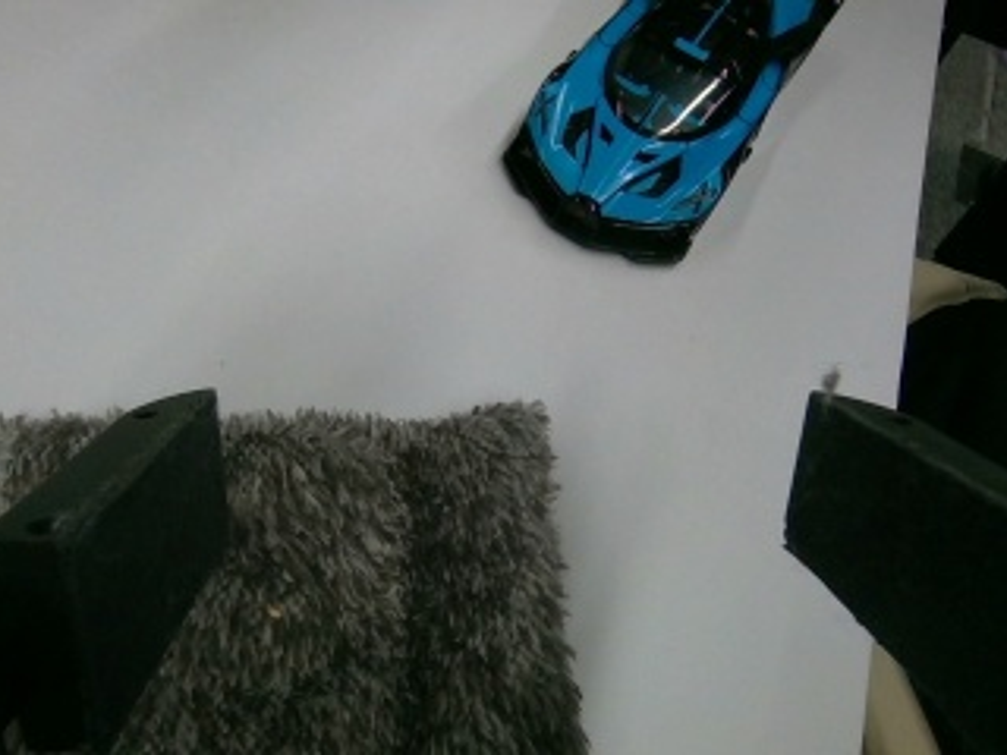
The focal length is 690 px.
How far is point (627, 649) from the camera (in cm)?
16.4
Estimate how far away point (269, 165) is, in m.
0.214
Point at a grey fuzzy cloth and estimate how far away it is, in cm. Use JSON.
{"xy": [410, 567], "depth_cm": 14.6}
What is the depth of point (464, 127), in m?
0.233
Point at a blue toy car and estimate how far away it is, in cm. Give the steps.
Position in the image: (662, 108)
Opposite edges: (585, 42), (751, 144)
Size in pixels = sqrt((751 - 585)^2 + (144 - 42)^2) = 195 px
Real size: about 6.4 cm
Distance from the camera = focal length * real size / size in pixels = 690 * 6.4 / 195 = 22.6 cm
